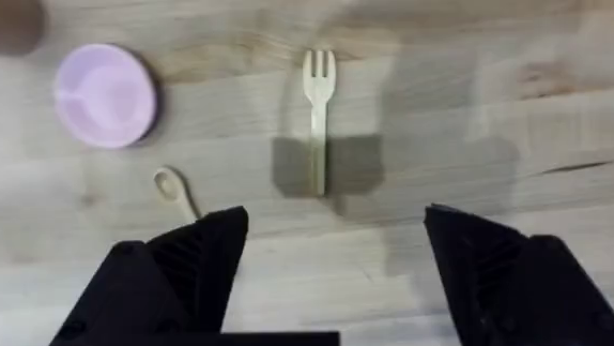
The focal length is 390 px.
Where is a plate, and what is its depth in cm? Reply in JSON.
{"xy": [105, 95], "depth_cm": 31.1}
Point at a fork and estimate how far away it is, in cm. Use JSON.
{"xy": [319, 116], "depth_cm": 31.0}
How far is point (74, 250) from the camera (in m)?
0.352
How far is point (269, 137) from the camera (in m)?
0.317
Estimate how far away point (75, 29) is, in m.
0.307
